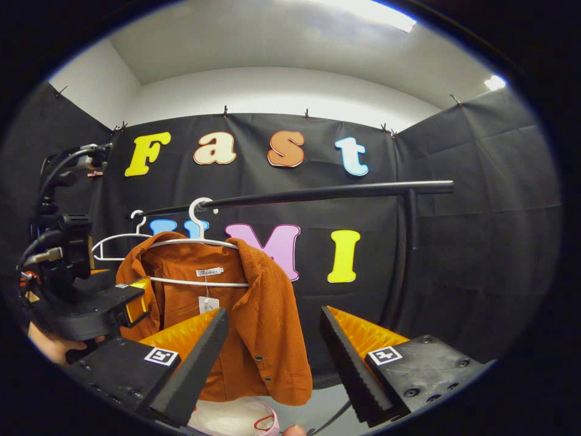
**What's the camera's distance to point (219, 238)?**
81.9 cm.

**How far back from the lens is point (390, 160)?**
113.5 cm.

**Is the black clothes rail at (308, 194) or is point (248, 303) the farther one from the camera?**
Point (248, 303).

